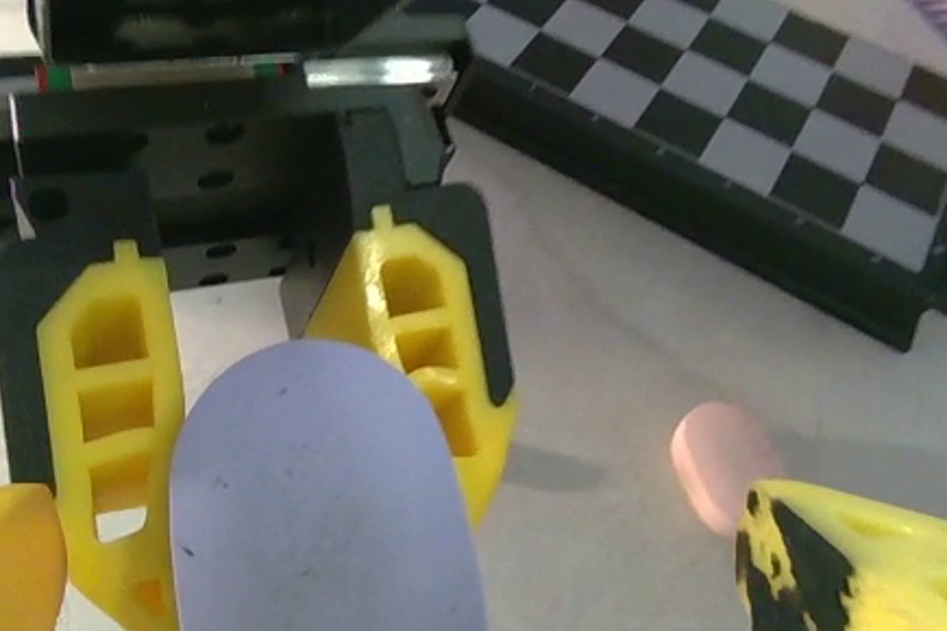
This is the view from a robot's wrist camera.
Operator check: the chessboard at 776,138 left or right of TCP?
The chessboard at 776,138? right.
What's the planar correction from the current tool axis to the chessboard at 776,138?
You'd move 21.5 centimeters to the right and 10.3 centimeters down.
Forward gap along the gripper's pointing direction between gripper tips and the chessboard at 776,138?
About 37.8 centimeters along the axis.
